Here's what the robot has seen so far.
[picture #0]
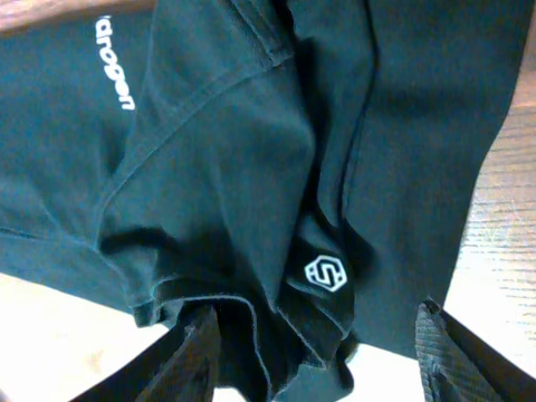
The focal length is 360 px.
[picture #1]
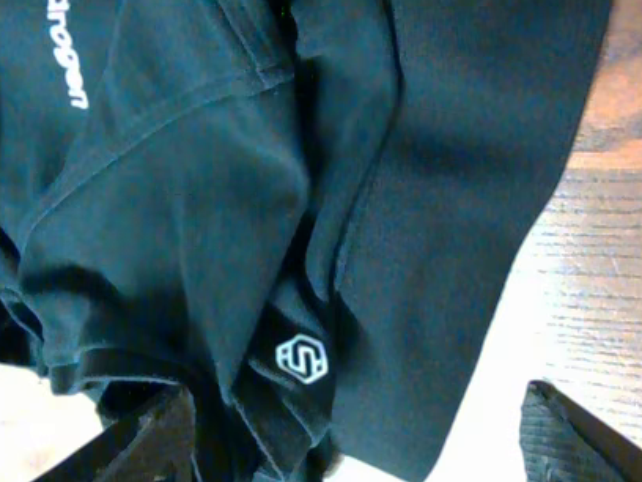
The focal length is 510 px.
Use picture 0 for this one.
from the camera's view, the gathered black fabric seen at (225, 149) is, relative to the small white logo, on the left.
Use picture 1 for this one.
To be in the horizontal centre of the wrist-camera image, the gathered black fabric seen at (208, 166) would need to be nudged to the right.
